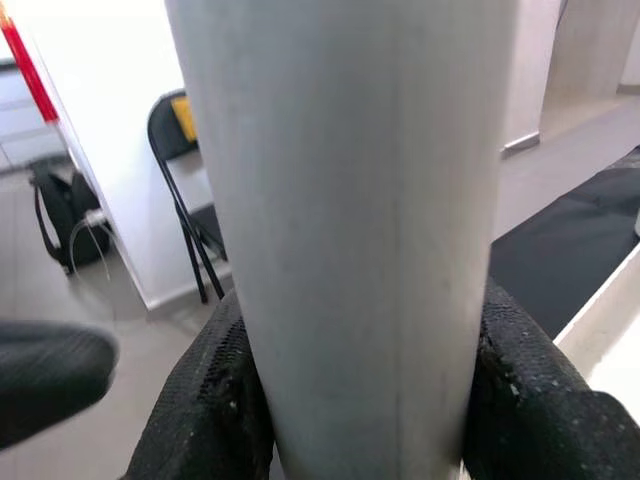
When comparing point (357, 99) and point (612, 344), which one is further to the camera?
point (612, 344)

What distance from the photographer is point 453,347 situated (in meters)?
0.057

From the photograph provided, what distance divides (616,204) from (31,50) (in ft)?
4.012

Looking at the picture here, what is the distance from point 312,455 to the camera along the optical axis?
6.3 centimetres

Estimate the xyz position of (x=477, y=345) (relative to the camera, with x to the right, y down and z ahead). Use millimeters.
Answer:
(23, 17, 63)

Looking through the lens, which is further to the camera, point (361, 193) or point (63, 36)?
point (63, 36)

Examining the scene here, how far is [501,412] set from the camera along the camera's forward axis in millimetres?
59

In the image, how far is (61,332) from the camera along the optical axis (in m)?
0.120

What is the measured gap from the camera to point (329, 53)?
44mm

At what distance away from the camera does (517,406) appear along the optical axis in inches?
2.23

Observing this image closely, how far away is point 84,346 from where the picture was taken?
0.378ft

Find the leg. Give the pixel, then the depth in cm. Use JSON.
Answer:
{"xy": [350, 221], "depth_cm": 5.2}

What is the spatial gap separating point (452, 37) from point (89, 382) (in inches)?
4.88

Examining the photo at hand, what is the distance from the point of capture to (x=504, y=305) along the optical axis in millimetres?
71

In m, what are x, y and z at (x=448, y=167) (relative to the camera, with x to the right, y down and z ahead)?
(0.016, -0.009, 0.052)

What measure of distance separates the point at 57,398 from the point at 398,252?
0.111 meters

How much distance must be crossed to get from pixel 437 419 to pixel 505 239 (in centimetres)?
34.6

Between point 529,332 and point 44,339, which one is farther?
point 44,339
